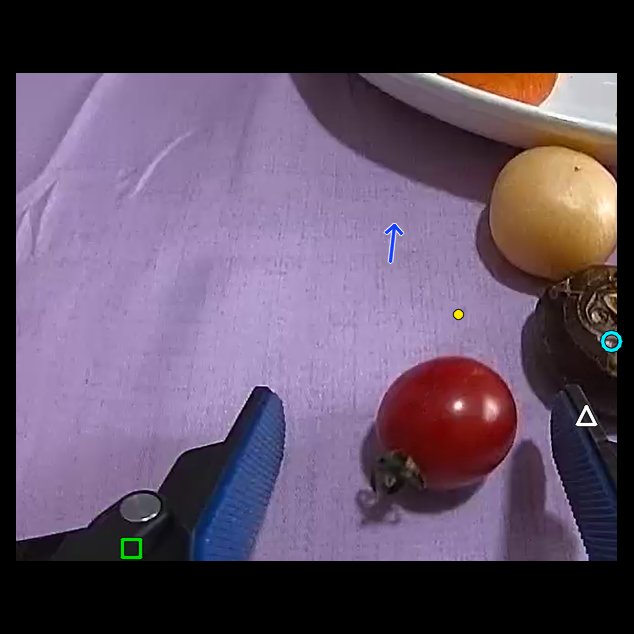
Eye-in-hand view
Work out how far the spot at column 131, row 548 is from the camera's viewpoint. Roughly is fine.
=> 7 cm
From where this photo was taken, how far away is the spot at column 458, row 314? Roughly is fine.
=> 16 cm
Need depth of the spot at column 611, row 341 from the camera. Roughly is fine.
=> 13 cm
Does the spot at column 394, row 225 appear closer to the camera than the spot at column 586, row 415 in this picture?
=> No
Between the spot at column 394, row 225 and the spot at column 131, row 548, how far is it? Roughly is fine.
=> 13 cm
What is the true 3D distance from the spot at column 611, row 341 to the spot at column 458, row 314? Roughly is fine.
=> 5 cm
